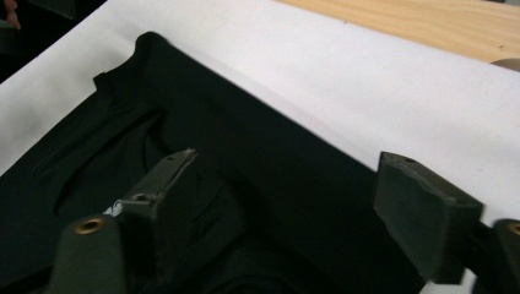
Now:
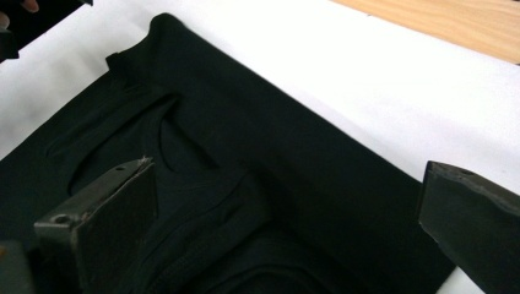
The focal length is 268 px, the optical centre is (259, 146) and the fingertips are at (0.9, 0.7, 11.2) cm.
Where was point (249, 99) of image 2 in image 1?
[231, 112]
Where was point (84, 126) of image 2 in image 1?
[71, 145]
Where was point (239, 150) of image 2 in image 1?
[220, 161]
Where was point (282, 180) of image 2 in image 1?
[260, 189]
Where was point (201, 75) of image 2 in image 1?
[185, 90]
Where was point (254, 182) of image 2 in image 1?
[232, 192]
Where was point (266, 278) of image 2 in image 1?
[245, 290]
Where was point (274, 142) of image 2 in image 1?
[253, 152]
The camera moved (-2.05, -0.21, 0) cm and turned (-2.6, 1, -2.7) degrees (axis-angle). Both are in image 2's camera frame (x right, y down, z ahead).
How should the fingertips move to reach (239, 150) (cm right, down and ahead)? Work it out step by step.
In image 1: (220, 161)
Lens distortion: small
Corrected for the turn = (220, 161) rotated by (2.6, -1, 2.7) degrees = (215, 147)
Parallax in x = 215 - 239 = -24 px
Pixels from centre = 215 - 259 = -44 px
Depth = (focal length * move right - pixels from centre * move ahead) / parallax = (268 * (-2.05) - (-44) * 0) / (-24) = (-549.4 - 0) / (-24) = -549.4 / (-24) = 22.9 cm
Right of the camera = (x - centre x) * depth / focal length = (239 - 259) * 22.9 / 268 = -1.7 cm
Down from the camera = (y - centre y) * depth / focal length = (150 - 146) * 22.9 / 268 = 0.3 cm
From the fingertips = (right, down, depth) - fingertips = (-1.7, 0.3, 22.9) - (0.9, 0.7, 11.2) = (-2.6, -0.4, 11.7) cm
Between the fingers? no
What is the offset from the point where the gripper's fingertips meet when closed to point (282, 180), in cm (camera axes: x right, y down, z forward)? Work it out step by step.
In image 1: (260, 189)
Lens distortion: small
Corrected for the turn = (260, 189) rotated by (2.6, -1, 2.7) degrees = (254, 177)
Parallax in x = 254 - 282 = -28 px
Pixels from centre = 254 - 259 = -5 px
Depth = (focal length * move right - pixels from centre * move ahead) / parallax = (268 * (-2.05) - (-5) * 0) / (-28) = (-549.4 - 0) / (-28) = -549.4 / (-28) = 19.6 cm
Right of the camera = (x - centre x) * depth / focal length = (282 - 259) * 19.6 / 268 = 1.7 cm
Down from the camera = (y - centre y) * depth / focal length = (180 - 146) * 19.6 / 268 = 2.5 cm
From the fingertips = (right, down, depth) - fingertips = (1.7, 2.5, 19.6) - (0.9, 0.7, 11.2) = (0.8, 1.8, 8.4) cm
Between the fingers? no
